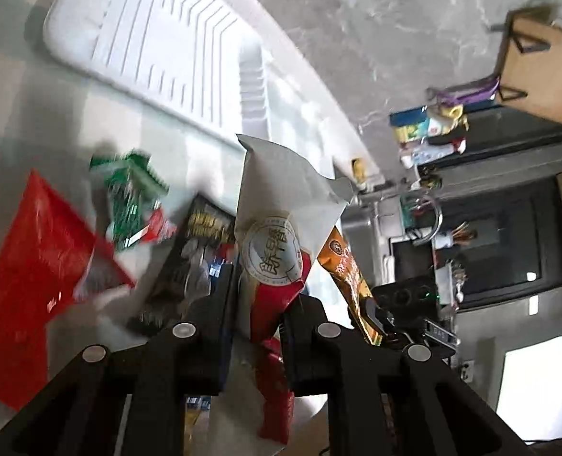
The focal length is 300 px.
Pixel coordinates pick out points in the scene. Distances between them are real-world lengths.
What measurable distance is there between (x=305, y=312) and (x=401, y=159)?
1.216 metres

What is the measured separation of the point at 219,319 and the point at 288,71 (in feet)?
1.892

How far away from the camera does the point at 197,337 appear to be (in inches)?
2.91

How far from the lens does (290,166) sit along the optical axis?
0.101 metres

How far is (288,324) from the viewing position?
3.34 inches

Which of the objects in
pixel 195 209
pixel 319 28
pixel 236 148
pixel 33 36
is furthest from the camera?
pixel 319 28

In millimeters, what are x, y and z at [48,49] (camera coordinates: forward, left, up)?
(130, 162, 122)

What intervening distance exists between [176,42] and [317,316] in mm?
320

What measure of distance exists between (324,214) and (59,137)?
179 mm

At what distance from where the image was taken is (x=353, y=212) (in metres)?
1.340

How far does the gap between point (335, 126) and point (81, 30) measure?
29.21 inches

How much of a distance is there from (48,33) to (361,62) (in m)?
0.585

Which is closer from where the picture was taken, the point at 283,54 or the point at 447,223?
the point at 283,54

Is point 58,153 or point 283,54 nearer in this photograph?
point 58,153

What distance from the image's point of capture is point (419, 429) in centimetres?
4.8

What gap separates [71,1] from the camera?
0.143 meters

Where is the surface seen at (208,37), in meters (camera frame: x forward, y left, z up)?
(0.325, 0.093, 0.253)

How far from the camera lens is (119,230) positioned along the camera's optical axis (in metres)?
0.190

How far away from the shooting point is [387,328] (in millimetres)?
282

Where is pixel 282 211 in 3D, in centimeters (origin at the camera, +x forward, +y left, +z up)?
(9.3, 0.0, 0.5)

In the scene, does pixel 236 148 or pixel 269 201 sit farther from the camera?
pixel 236 148

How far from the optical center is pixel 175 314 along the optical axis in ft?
0.739

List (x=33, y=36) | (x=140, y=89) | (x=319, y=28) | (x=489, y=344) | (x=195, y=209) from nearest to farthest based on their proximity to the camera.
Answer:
(x=33, y=36) → (x=140, y=89) → (x=195, y=209) → (x=319, y=28) → (x=489, y=344)
